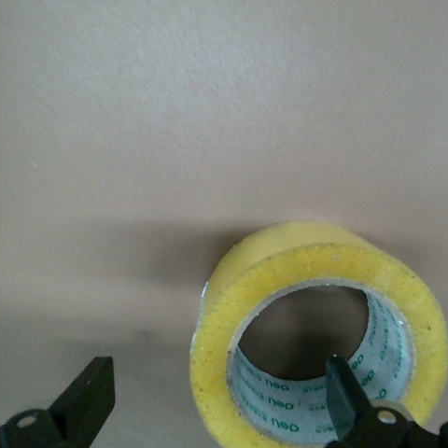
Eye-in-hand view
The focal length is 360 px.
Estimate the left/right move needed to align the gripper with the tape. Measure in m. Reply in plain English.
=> Roughly 0.013 m right.
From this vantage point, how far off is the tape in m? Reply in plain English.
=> Approximately 0.157 m.
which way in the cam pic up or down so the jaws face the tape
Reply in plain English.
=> Down, in its own frame.
